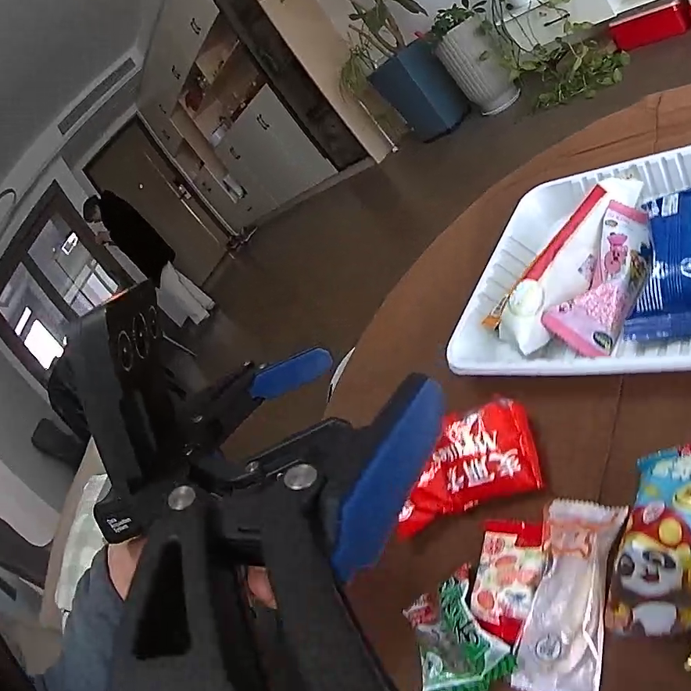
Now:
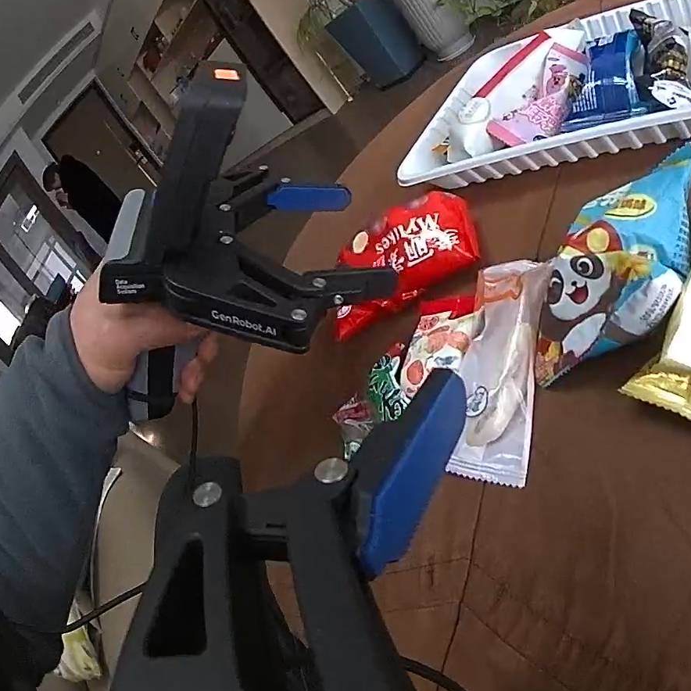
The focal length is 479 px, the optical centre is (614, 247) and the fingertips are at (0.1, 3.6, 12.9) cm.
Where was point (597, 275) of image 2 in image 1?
[669, 568]
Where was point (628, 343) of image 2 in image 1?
out of view
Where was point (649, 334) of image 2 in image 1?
out of view
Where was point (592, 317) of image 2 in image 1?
[662, 604]
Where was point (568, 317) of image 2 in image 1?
[639, 592]
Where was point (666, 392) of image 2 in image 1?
out of view
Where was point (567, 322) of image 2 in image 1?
[638, 596]
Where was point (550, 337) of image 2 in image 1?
[620, 599]
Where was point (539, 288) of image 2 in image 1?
[608, 545]
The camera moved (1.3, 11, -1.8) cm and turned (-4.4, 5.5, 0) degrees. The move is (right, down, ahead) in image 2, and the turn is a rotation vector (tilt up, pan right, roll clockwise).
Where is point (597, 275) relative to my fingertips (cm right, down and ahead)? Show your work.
In image 1: (669, 568)
Lens distortion: too large to triangulate
Depth by eye ≈ 19.8 cm
Right of the camera = (x − centre x) × depth / focal length = (597 − 614) × 19.8 / 479 = -0.7 cm
Down from the camera = (y − centre y) × depth / focal length = (275 − 247) × 19.8 / 479 = 1.2 cm
Offset = (right, down, depth) − fingertips = (-0.7, 1.2, 19.8) − (0.1, 3.6, 12.9) = (-0.8, -2.4, 6.9) cm
Between the fingers? no
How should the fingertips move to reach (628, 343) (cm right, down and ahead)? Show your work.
In image 1: out of view, so can't triangulate
Depth by eye ≈ 19.1 cm
Right of the camera = (x − centre x) × depth / focal length = (628 − 614) × 19.1 / 479 = 0.6 cm
Down from the camera = (y − centre y) × depth / focal length = (343 − 247) × 19.1 / 479 = 3.8 cm
Offset = (right, down, depth) − fingertips = (0.6, 3.8, 19.1) − (0.1, 3.6, 12.9) = (0.5, 0.2, 6.2) cm
Between the fingers? no
